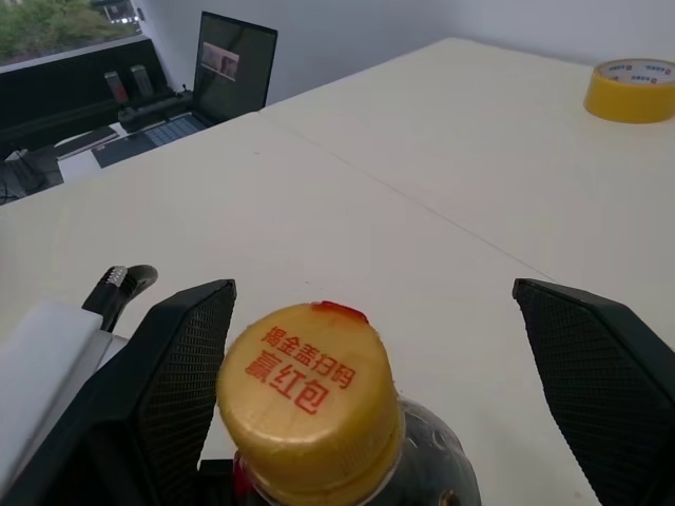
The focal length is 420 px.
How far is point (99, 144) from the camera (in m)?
0.910
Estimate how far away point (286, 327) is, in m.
0.077
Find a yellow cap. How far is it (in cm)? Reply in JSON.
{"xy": [308, 400], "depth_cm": 6.4}
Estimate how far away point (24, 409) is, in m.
0.083
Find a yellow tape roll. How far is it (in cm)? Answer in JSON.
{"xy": [629, 90], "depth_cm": 44.4}
